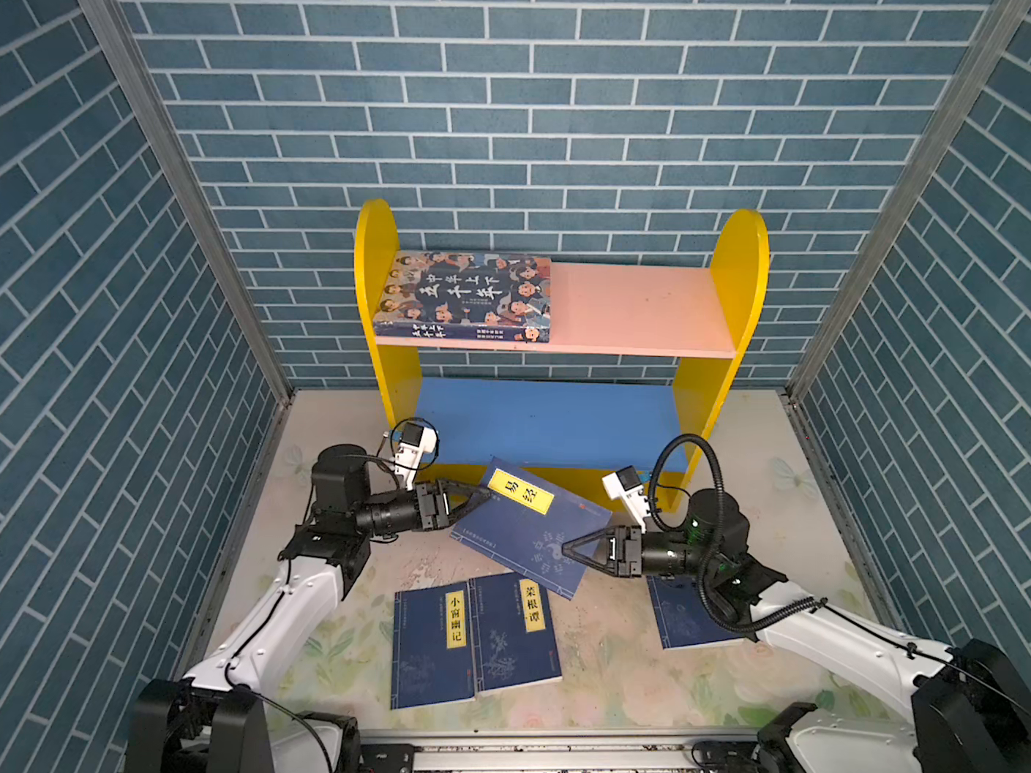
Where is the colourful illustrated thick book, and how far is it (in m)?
(421, 296), 0.757 m
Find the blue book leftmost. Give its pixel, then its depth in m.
(432, 654), 0.852 m
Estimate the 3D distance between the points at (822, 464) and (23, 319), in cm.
136.1
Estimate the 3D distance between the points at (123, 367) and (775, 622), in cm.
91.1
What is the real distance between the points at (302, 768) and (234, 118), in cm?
92.5
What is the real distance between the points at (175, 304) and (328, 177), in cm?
33.3
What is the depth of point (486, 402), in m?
1.048
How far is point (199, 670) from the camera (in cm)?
44.5
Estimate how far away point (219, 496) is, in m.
1.019
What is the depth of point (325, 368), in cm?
125.3
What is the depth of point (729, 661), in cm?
85.4
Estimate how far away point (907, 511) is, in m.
0.930
